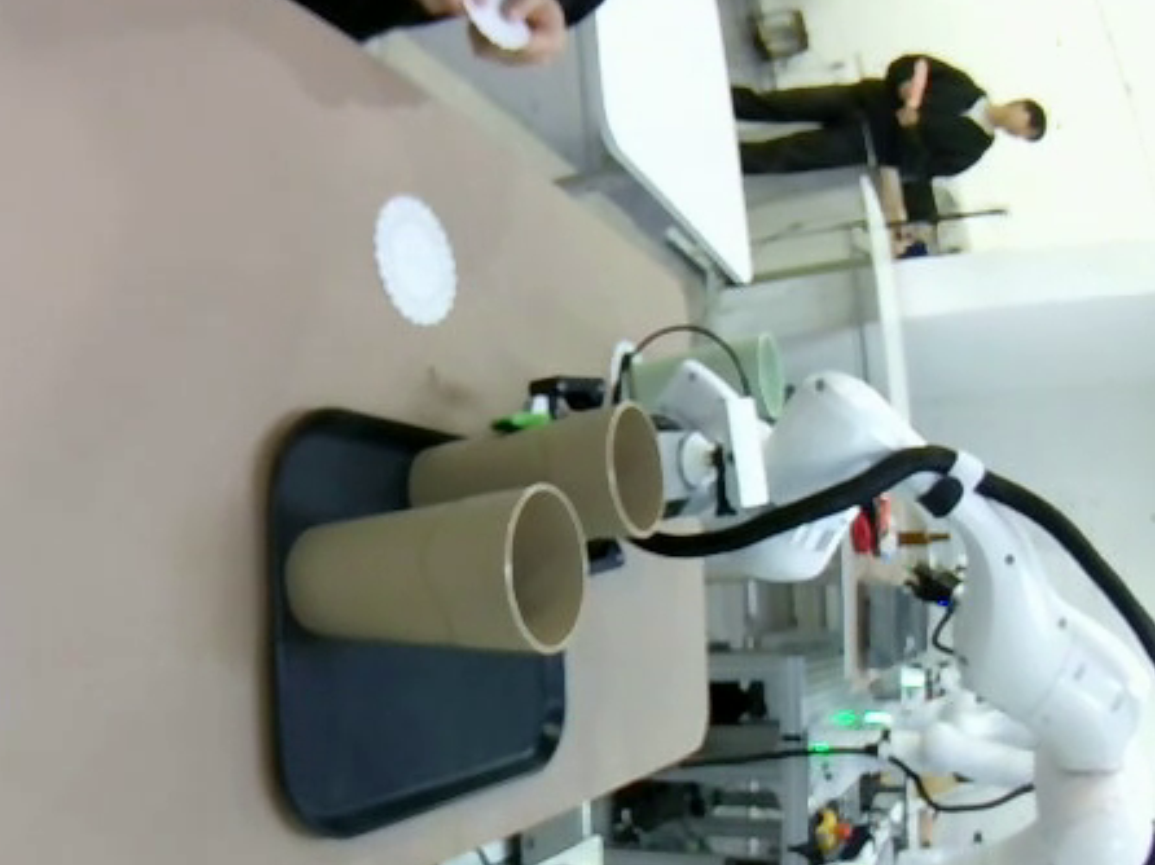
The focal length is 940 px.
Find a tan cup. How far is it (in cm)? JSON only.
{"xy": [485, 571], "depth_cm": 45.3}
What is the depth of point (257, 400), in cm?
51.5
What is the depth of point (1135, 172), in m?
3.420
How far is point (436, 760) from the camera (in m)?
0.658
